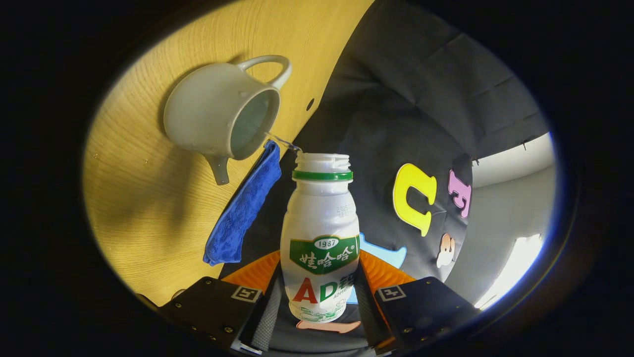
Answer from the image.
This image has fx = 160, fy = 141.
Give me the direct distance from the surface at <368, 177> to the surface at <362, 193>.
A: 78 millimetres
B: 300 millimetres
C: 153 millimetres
A
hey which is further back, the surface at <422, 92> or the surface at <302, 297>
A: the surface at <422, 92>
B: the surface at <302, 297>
A
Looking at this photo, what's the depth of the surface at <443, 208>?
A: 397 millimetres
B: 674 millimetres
B
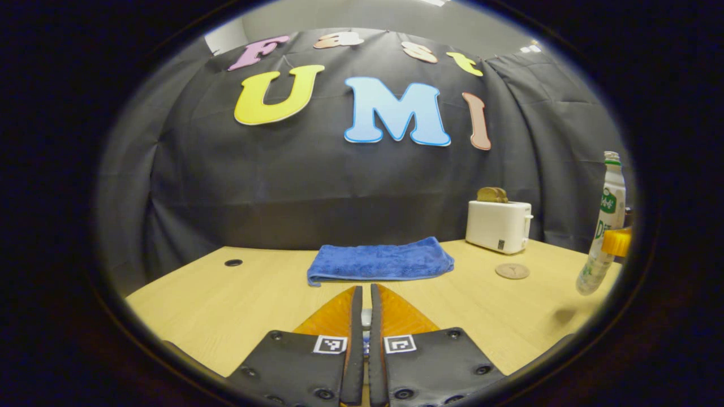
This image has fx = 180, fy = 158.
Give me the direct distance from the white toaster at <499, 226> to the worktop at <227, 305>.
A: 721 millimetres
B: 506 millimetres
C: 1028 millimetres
A
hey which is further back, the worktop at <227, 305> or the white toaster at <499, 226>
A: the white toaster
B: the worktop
A
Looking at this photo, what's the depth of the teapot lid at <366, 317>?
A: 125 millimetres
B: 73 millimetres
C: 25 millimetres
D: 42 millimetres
B
